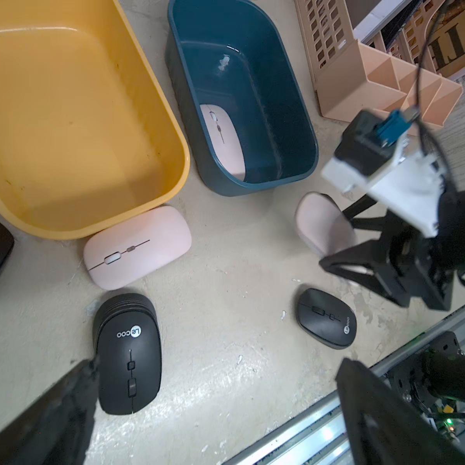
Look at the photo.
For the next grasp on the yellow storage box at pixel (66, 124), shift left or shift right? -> left
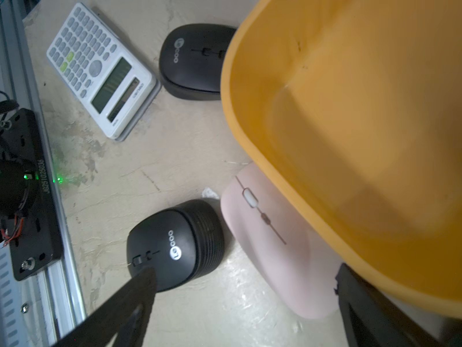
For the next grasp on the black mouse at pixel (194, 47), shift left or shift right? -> left
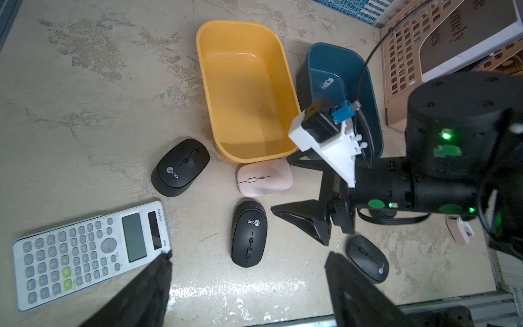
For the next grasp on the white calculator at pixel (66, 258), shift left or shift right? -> left
